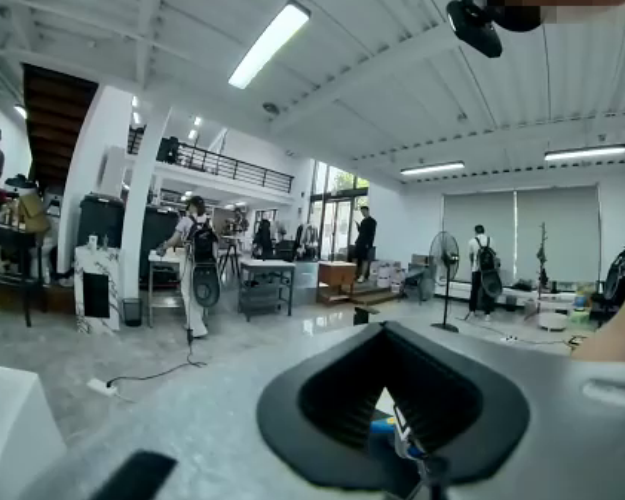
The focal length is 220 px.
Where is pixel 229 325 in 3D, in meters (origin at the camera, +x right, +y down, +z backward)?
(-1.090, 0.978, -2.934)

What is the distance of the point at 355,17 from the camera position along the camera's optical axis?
1169 mm

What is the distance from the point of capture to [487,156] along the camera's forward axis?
9.488ft

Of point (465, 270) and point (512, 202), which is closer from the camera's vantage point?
point (512, 202)

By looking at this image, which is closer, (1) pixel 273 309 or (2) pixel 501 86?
(2) pixel 501 86

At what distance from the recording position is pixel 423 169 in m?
3.314

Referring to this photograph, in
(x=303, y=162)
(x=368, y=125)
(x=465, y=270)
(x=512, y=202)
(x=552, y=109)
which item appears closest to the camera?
(x=552, y=109)

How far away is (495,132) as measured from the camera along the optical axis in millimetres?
2112

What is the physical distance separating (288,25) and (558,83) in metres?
2.606

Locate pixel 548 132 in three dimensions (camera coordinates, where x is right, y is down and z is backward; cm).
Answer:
(290.9, -143.8, -153.1)

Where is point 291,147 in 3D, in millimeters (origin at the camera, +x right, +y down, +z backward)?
(-413, -1722, -3620)

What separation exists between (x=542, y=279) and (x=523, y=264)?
3.311 ft

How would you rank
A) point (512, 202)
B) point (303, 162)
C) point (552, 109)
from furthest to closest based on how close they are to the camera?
point (303, 162) > point (512, 202) > point (552, 109)

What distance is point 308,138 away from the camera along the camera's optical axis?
3698 millimetres

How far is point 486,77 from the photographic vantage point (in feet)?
4.334

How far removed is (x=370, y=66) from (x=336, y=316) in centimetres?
335.6

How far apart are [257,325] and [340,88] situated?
9.951ft

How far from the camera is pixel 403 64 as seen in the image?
136.0 centimetres

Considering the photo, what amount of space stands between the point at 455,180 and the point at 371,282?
310.6 cm

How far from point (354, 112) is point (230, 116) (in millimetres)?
1812

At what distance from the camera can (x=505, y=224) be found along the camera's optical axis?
3.506 m

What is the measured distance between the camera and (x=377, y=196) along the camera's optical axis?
571.8 centimetres

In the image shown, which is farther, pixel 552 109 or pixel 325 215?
pixel 325 215
